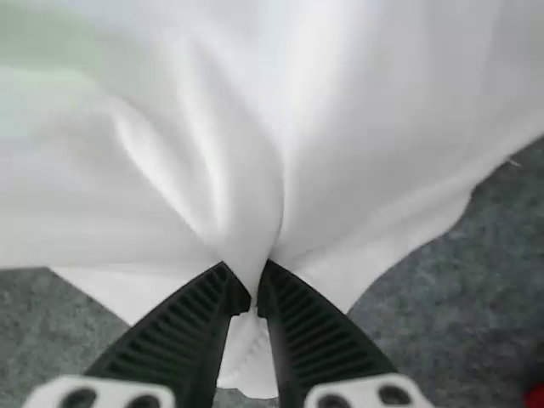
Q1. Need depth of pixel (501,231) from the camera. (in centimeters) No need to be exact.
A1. 15 centimeters.

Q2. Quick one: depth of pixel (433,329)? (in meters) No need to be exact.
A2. 0.18 meters.

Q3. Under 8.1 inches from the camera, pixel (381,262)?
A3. Yes.

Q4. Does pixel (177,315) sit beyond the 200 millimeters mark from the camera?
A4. No.

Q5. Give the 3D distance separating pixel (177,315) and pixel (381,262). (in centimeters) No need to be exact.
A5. 8 centimeters.

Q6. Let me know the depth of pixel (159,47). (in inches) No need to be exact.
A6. 5 inches.

